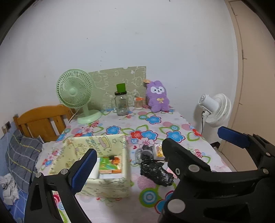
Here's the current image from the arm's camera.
The cream patterned fabric box seen at column 110, row 187 and the small orange-lidded jar seen at column 138, row 103 are 56 cm apart.
From where the picture was taken, the small orange-lidded jar seen at column 138, row 103 is about 68 cm away.
Between the point at column 163, row 111 and the point at column 170, row 90, the lens is nearest to the point at column 163, row 111.
Taking depth into account, the crumpled black bag seen at column 155, row 173 and the point at column 211, row 150 are 25 cm apart.
Comparing how far the green desk fan seen at column 75, row 92 and the purple plush toy seen at column 158, row 97 are from the camera, the farther is the purple plush toy.
In the comparison between the crumpled black bag seen at column 155, row 173 and the cream patterned fabric box seen at column 110, row 187, the closer to the camera is the cream patterned fabric box.
The distance from the purple plush toy seen at column 158, row 97 to the green desk fan seen at column 75, row 92 is 47 cm.
Checking the point at column 156, row 36 against the point at column 211, row 150, the one with less depth is the point at column 211, row 150.
